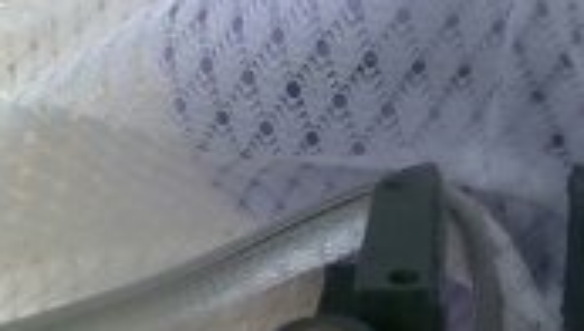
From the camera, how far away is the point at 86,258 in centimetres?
18.1

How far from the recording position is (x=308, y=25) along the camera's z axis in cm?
12.7

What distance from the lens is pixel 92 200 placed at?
178 millimetres

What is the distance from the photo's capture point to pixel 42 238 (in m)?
0.184

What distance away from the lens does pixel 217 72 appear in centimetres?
14.6

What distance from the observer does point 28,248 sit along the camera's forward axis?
185 millimetres
